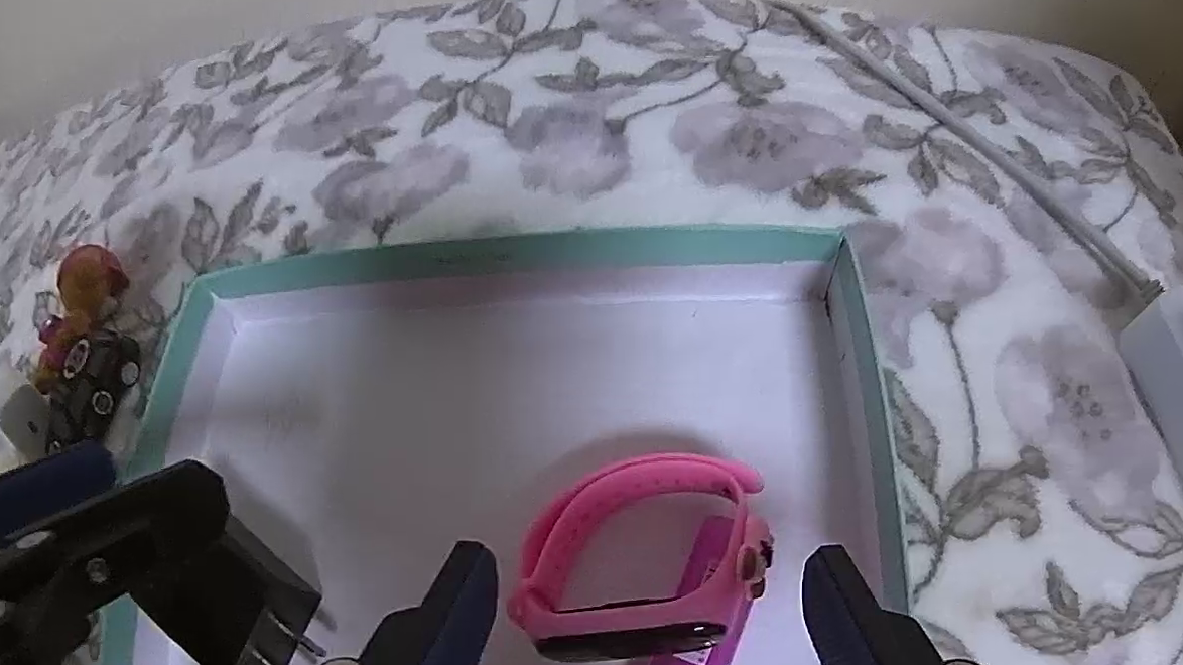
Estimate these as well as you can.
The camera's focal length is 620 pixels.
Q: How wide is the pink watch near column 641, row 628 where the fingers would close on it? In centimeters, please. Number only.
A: 6.2
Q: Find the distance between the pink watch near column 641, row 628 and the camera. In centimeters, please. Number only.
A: 12.7
